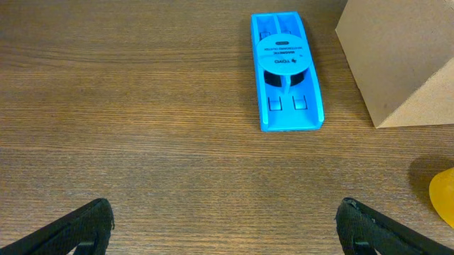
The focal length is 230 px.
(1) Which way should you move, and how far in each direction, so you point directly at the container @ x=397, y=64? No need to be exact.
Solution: 127 millimetres to the right and 40 millimetres up, roughly.
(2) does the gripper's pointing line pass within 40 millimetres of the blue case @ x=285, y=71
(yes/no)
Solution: No.
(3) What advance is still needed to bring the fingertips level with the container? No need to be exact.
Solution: 103 millimetres in the pointing direction.
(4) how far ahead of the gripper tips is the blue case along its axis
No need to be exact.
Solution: It's 135 millimetres.
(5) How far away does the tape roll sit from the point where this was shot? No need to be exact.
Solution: Approximately 161 millimetres.
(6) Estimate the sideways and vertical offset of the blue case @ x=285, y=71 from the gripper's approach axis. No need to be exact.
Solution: To line the gripper up with the blue case @ x=285, y=71 in its own frame, it should move 52 millimetres to the right and 28 millimetres up.
